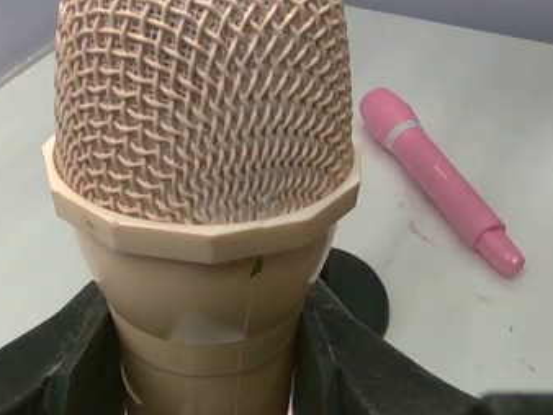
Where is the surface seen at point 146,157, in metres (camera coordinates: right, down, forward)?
(-0.017, -0.007, 0.084)

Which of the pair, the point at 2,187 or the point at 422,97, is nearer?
the point at 2,187

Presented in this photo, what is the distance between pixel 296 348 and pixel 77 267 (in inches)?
18.89

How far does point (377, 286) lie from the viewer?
19.97 inches

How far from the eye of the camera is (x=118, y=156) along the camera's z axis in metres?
0.085

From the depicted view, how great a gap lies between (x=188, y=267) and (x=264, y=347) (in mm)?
27

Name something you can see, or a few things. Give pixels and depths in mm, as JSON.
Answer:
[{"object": "peach microphone", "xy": [200, 113], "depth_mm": 82}]

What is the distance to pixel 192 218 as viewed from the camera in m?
0.086

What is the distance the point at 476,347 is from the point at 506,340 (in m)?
0.022

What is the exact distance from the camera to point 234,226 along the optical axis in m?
0.087

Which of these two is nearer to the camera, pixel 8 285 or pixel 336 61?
pixel 336 61

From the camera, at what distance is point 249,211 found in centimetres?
8.8

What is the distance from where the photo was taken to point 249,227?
0.286 ft

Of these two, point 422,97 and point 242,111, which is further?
point 422,97

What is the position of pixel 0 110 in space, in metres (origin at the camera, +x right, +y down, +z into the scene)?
(-0.331, -0.117, 0.748)

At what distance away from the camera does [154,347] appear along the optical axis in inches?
4.18

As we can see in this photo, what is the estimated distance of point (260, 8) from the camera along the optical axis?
82 millimetres

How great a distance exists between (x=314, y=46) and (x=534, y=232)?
1.670 feet
